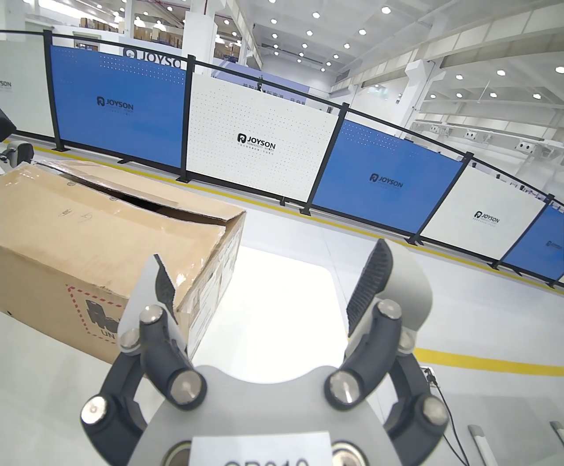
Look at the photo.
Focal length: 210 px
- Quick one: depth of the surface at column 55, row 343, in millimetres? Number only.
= 285
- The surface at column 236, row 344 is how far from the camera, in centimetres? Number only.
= 35.6
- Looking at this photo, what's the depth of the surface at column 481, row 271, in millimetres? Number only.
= 2527
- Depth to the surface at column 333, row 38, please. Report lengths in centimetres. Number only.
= 671.2
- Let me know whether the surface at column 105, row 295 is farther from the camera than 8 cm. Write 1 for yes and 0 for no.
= 1
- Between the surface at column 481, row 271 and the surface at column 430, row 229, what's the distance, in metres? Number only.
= 0.805
